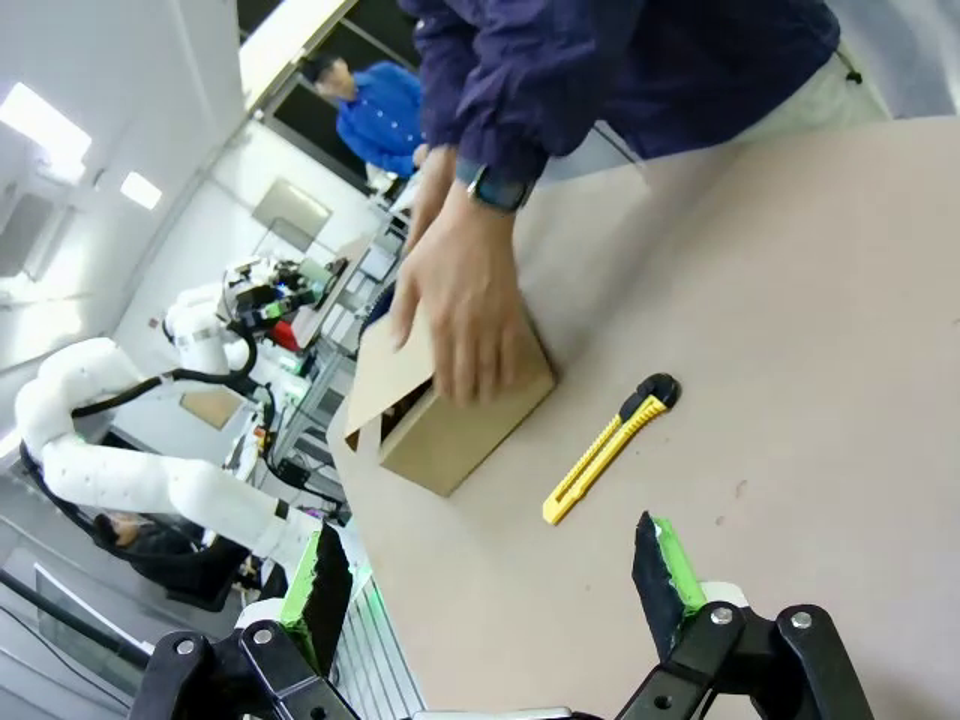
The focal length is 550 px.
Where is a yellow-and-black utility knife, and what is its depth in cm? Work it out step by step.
Location: (608, 447)
Edges: (541, 512), (673, 378)
Apparent span = sqrt((673 - 541)^2 + (512 - 378)^2) = 188 px
True span ≈ 14.8 cm
Distance from the camera = focal length * true span / apparent span = 550 * 14.8 / 188 = 43.3 cm
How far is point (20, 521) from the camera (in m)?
2.729
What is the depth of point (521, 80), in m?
0.375
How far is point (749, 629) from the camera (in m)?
0.094
